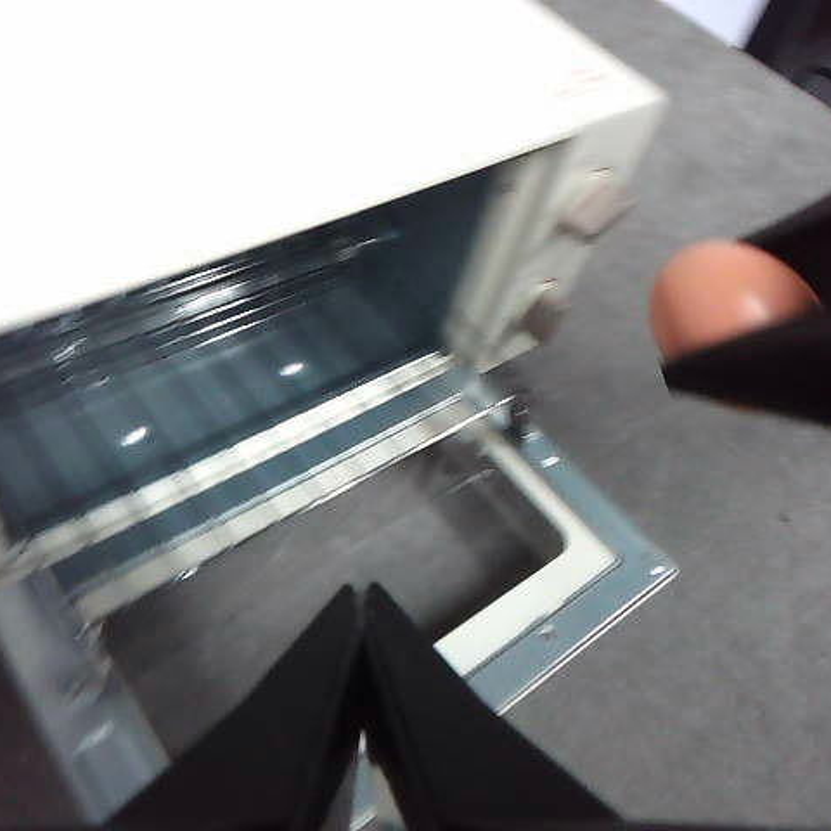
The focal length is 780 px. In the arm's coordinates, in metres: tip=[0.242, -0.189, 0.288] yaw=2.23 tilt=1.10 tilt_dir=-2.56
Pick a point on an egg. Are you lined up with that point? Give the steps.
Egg: at (721, 289)
Where the gripper would land if lowered straight down: below the image
Offset right in the image ≈ 0.074 m
Offset up in the image ≈ 0.071 m
Image right, in the arm's axes = (cos(yaw), sin(yaw)) = (cos(2.23), sin(2.23)) = (-0.612, 0.790)
Image up, in the arm's axes = (-sin(yaw), cos(yaw)) = (-0.790, -0.612)
Move = offset right × image right + offset up × image up = 0.074 × (-0.612, 0.790) + 0.071 × (-0.790, -0.612) = (-0.101, 0.015) m
Goal = tip + move = (0.242, -0.189) + (-0.101, 0.015) = (0.141, -0.174) m
Distance to move = √((-0.101)² + 0.015²) = 0.102 m
Lined up (within 0.02 m)? 0.102 ≥ 0.02, so no
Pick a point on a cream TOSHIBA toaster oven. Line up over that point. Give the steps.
Cream TOSHIBA toaster oven: at (239, 329)
Where the gripper would land if lowered straight down: below the image
Offset right in the image ≈ -0.045 m
Offset up in the image ≈ 0.308 m
Image right, in the arm's axes = (cos(yaw), sin(yaw)) = (cos(2.23), sin(2.23)) = (-0.612, 0.790)
Image up, in the arm's axes = (-sin(yaw), cos(yaw)) = (-0.790, -0.612)
Move = offset right × image right + offset up × image up = -0.045 × (-0.612, 0.790) + 0.308 × (-0.790, -0.612) = (-0.216, -0.224) m
Goal = tip + move = (0.242, -0.189) + (-0.216, -0.224) = (0.026, -0.413) m
Distance to move = √((-0.216)² + (-0.224)²) = 0.311 m
Lined up before the move (within 0.02 m)? 0.311 ≥ 0.02, so no
